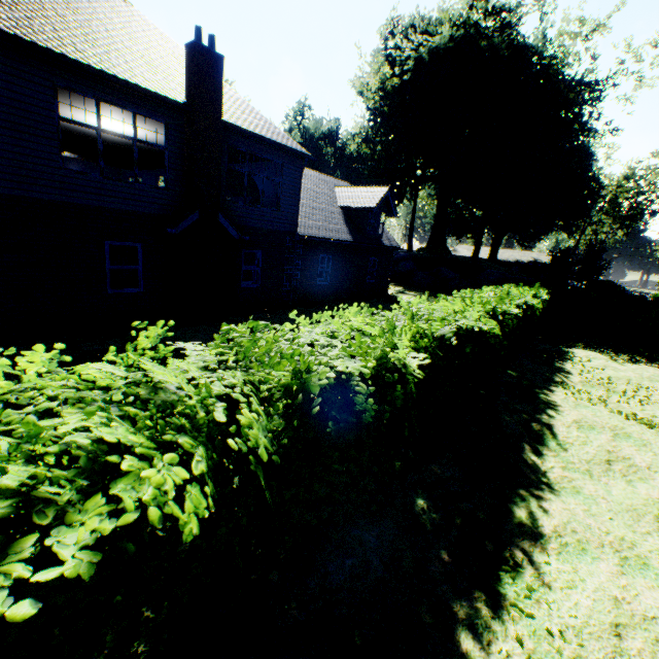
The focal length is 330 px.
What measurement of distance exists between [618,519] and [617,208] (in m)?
75.5

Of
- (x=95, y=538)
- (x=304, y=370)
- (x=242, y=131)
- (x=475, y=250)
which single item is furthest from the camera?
(x=475, y=250)

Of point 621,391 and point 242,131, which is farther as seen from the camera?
point 242,131

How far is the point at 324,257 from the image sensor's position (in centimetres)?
1836

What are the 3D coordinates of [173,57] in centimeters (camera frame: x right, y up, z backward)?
(-580, 1013, -1226)

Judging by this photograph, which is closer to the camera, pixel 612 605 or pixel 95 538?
pixel 95 538

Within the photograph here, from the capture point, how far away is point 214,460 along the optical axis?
7.87 feet

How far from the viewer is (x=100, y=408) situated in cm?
212

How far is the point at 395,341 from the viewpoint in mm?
4793

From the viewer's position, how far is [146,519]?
2.03 m

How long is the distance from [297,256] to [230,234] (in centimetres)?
439

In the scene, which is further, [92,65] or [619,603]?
[92,65]

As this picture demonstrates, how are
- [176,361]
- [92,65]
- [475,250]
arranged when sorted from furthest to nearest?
1. [475,250]
2. [92,65]
3. [176,361]

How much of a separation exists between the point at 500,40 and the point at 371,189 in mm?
25798

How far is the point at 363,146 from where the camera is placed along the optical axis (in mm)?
44938

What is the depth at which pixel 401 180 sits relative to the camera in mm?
45406

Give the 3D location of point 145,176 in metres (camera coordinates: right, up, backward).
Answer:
(-13.46, 11.20, -24.12)

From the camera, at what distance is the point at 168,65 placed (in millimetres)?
11500

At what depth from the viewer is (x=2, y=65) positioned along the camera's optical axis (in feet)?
24.7

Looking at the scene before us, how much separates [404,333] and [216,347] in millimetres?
3345

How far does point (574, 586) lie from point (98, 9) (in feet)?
60.8

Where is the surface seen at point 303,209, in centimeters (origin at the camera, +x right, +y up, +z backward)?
(-141, 643, -1767)

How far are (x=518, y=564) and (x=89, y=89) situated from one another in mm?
13696
